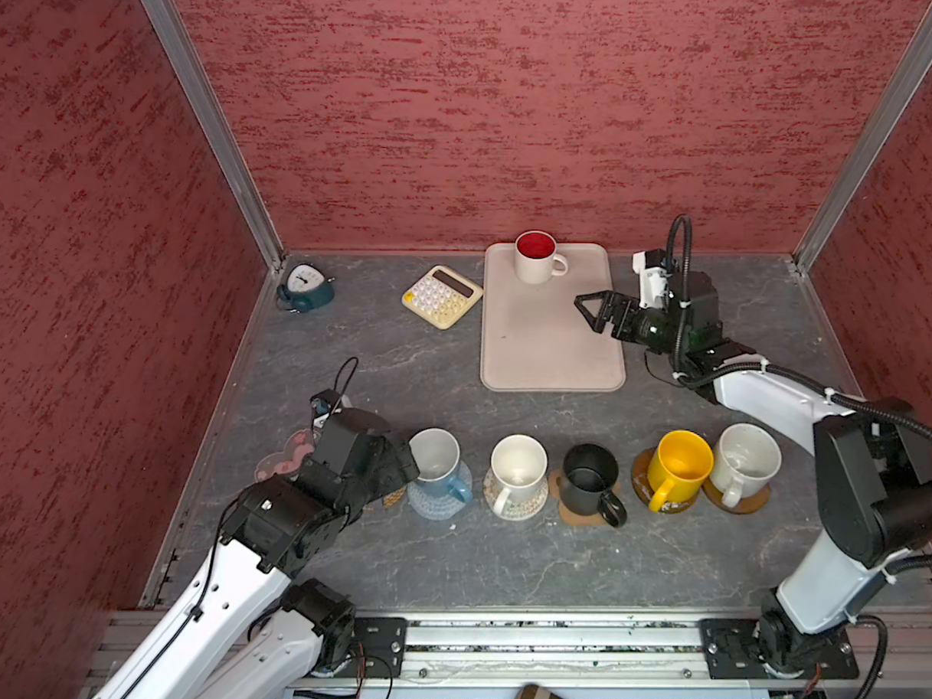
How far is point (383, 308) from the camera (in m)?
1.154
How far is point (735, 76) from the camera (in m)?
0.938
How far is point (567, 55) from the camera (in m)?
0.909
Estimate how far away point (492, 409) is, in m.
0.999
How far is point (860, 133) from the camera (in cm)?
102.8
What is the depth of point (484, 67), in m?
0.926
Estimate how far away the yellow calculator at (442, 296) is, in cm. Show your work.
True size ≈ 12.7 cm
Endpoints: (420, 317), (463, 275)
Size in the image = √((463 − 420)² + (317 − 275)²) = 60 px
Focal length ≈ 550 px
Depth = focal length × true size ÷ size in the image = 550 × 12.7 ÷ 60 = 116.4 cm
